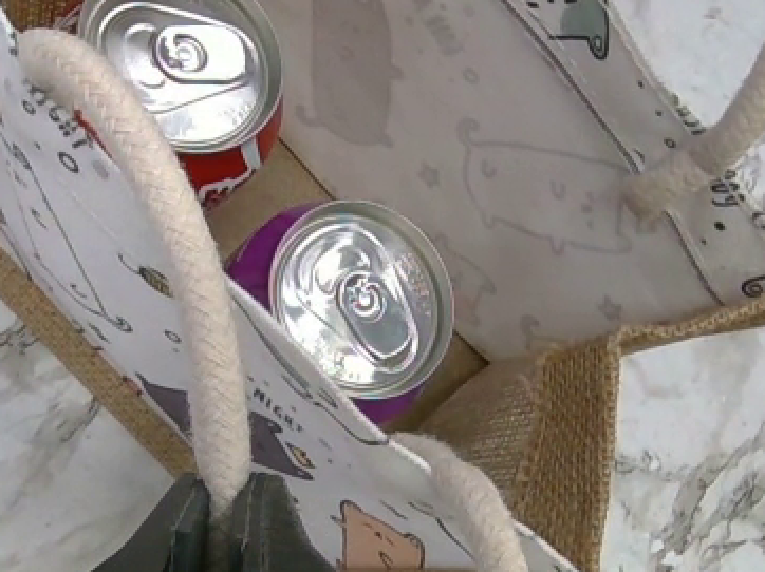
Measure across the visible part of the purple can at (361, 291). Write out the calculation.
Physical size ≈ 5.7 cm
Endpoints: (285, 211), (434, 366)
Size in the image = sqrt((434 - 285)^2 + (366 - 211)^2) = 215 px
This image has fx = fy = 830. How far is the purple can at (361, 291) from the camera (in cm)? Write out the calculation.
Depth = focal length * physical size / size in the image = 830 * 5.7 / 215 = 22.0 cm
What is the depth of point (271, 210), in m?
0.336
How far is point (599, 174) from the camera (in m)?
0.251
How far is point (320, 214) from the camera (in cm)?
21.8
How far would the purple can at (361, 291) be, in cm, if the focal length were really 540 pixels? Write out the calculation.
Depth = focal length * physical size / size in the image = 540 * 5.7 / 215 = 14.3 cm
